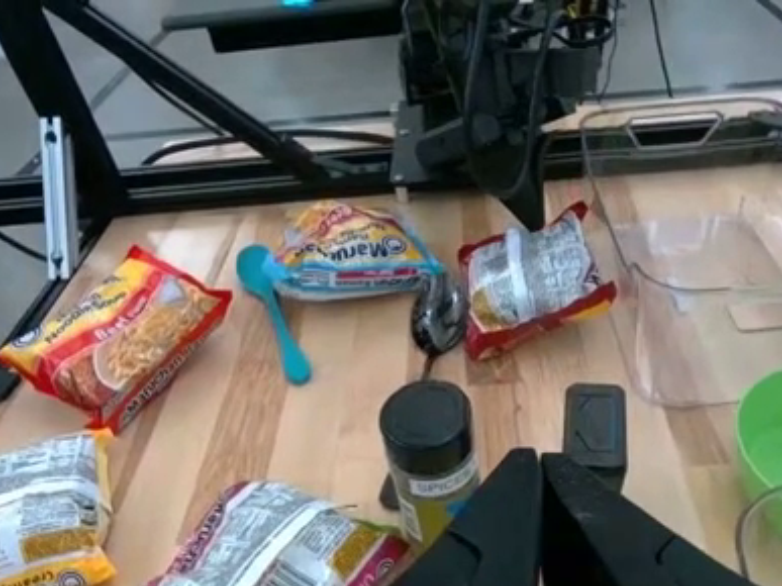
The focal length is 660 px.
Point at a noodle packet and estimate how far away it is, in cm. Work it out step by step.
Position in the image: (104, 354)
Opposite edges: (54, 395), (183, 273)
Span in pixels = √((183 - 54)² + (395 - 273)²) = 178 px
Real span ≈ 12.6 cm
Distance from the camera = focal length × real span / span in pixels = 660 × 12.6 / 178 = 46.7 cm
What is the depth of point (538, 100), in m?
0.450
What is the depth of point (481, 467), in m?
0.417
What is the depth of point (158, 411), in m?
0.472
